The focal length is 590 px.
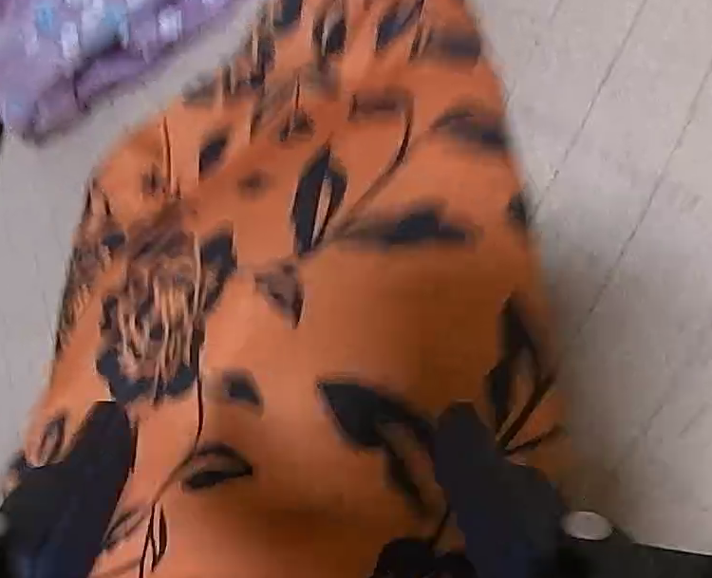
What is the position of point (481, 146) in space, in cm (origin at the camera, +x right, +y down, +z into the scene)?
(3.8, -4.2, 16.8)

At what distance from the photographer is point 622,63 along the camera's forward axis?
18.7 centimetres

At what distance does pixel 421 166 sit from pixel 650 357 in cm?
9.0

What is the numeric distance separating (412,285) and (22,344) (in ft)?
1.234

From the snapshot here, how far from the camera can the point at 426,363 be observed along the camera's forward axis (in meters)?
0.151

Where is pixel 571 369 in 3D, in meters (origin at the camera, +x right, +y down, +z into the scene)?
(0.067, 0.025, 0.171)

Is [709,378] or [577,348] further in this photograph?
[577,348]

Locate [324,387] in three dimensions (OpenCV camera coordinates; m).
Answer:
(-0.009, 0.028, 0.160)

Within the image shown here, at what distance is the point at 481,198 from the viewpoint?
162 mm

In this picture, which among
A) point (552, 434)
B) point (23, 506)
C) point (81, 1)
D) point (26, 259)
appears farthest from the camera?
point (26, 259)

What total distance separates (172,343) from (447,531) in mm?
122

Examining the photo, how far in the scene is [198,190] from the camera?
0.240m

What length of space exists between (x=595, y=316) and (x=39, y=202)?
1.582ft

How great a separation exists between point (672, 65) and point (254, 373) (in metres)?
0.178

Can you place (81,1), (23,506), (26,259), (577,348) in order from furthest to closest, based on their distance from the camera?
(26,259) > (81,1) > (577,348) > (23,506)

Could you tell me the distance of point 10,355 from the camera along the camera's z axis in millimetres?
418

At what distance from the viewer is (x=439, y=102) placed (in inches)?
6.85

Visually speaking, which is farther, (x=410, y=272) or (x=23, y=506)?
(x=410, y=272)

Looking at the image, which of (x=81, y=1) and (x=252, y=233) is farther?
(x=81, y=1)

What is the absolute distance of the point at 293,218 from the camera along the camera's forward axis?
0.608 ft

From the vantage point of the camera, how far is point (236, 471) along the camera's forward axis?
0.166 meters

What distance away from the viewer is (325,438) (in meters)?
0.156

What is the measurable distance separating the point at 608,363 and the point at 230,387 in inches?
4.61
